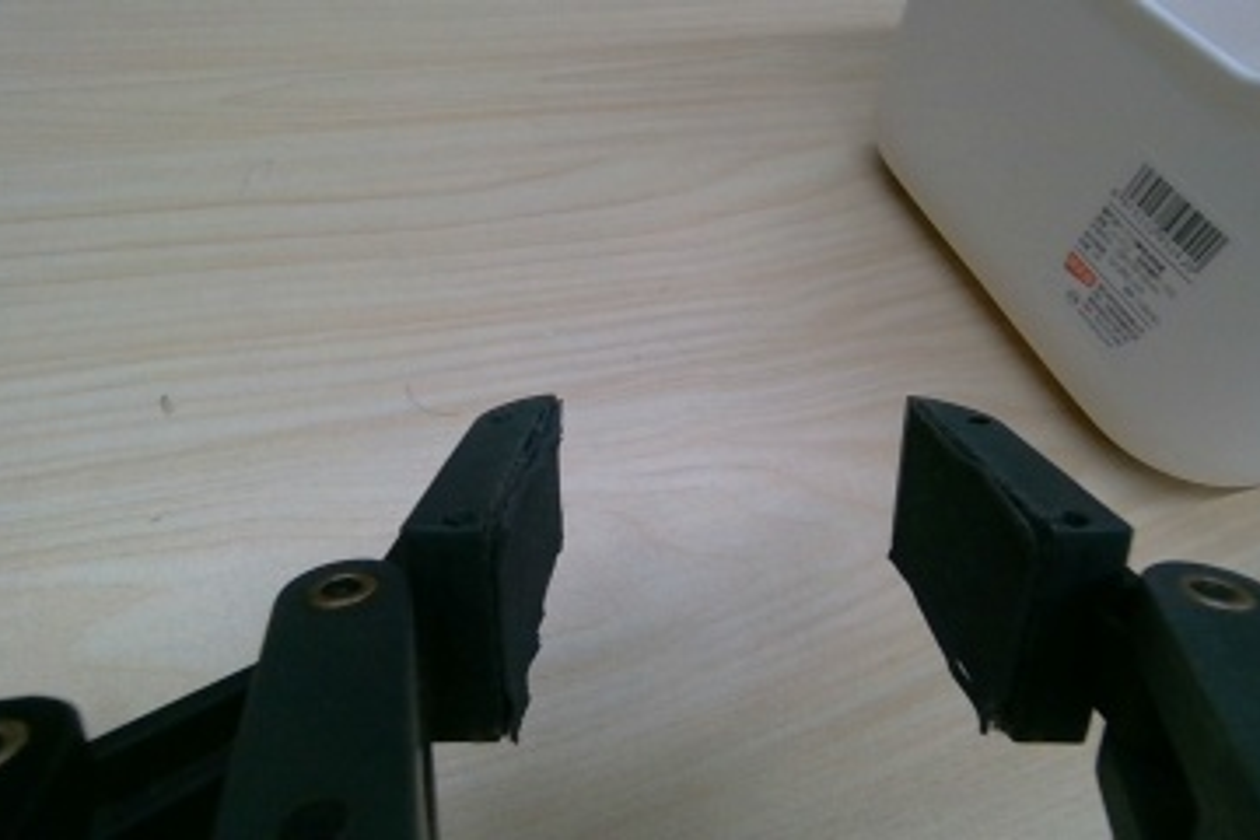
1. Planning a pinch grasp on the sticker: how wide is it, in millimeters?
The width across the sticker works out to 34 millimeters.
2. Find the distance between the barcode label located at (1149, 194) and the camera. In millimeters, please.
The camera is separated from the barcode label located at (1149, 194) by 156 millimeters.
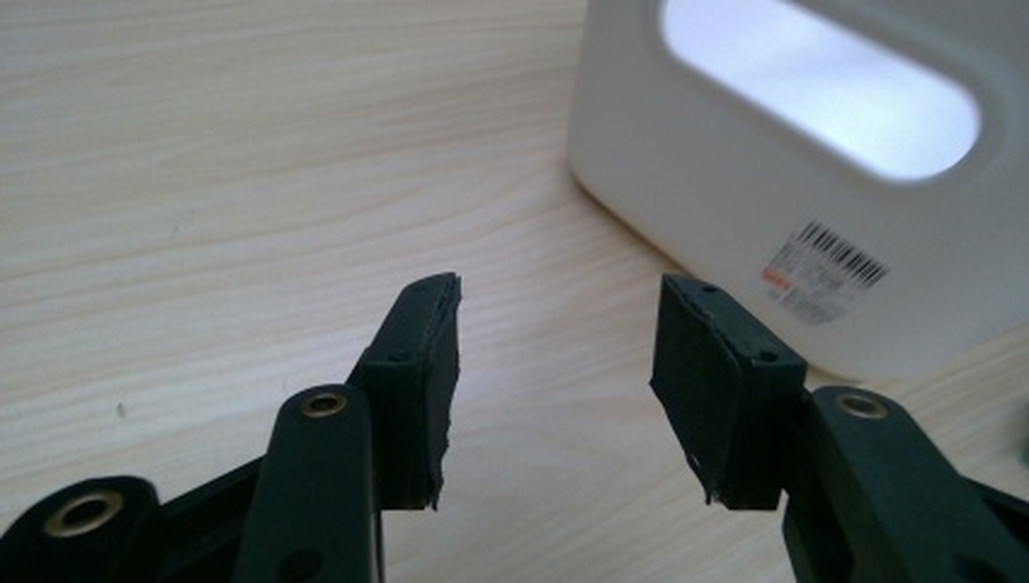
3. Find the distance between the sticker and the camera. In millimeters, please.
The camera is separated from the sticker by 159 millimeters.
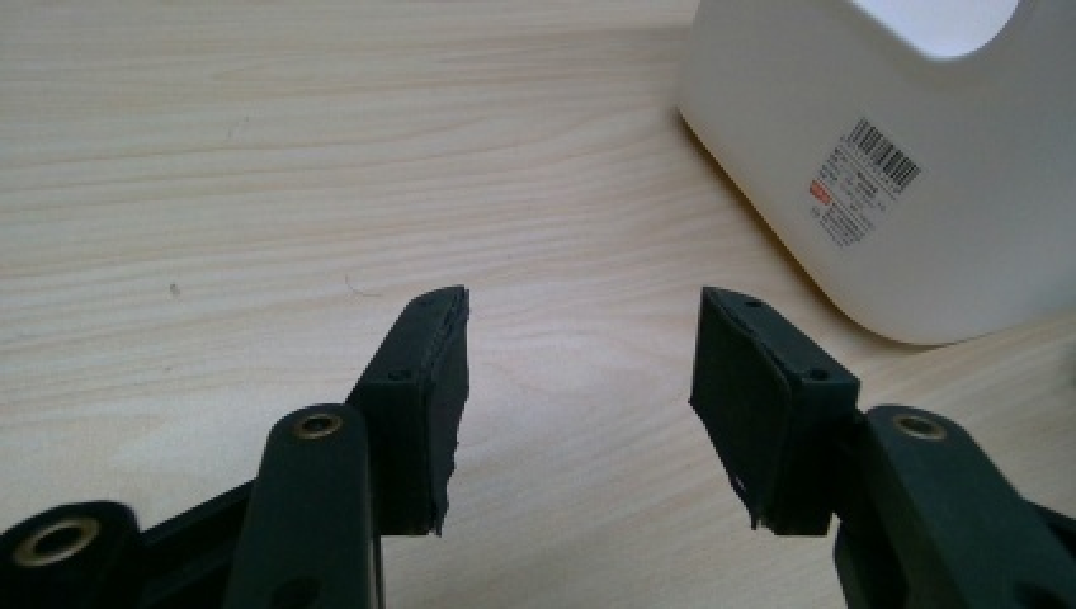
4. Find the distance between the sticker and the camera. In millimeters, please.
The camera is separated from the sticker by 163 millimeters.
